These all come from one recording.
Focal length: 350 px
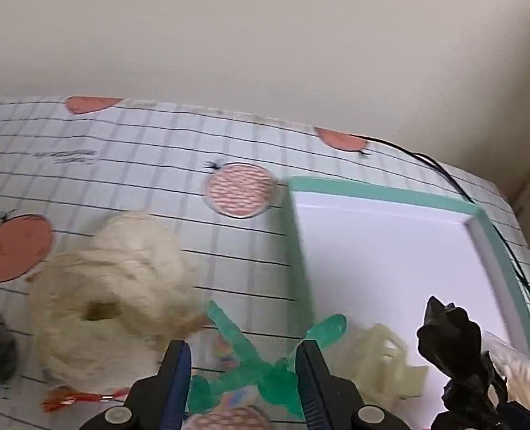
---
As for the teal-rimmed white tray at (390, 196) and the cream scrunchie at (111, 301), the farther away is the teal-rimmed white tray.
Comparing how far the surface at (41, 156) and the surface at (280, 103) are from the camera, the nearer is the surface at (41, 156).
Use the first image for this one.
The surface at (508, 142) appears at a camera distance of 43.2 cm.
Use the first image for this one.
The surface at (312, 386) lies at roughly 8.7 cm from the camera.
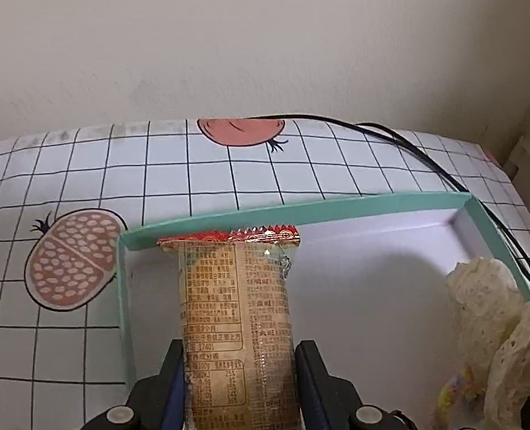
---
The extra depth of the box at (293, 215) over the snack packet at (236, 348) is 8.4 cm.
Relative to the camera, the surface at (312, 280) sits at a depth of 18.6 cm.
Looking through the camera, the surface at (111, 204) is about 20.5 cm away.
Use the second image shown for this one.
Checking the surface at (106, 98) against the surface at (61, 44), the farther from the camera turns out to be the surface at (106, 98).
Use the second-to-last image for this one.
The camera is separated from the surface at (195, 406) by 11.3 cm.
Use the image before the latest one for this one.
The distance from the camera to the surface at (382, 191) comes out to 31.0 cm.
